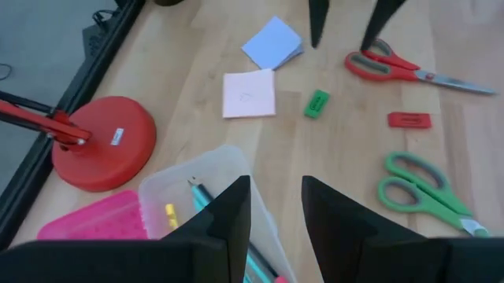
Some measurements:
Q1. Please report the distance between the lens and the red eraser.
A1. 329 millimeters

Q2. What left-right shift would put the TCP in line with the red eraser?
A2. right 192 millimeters

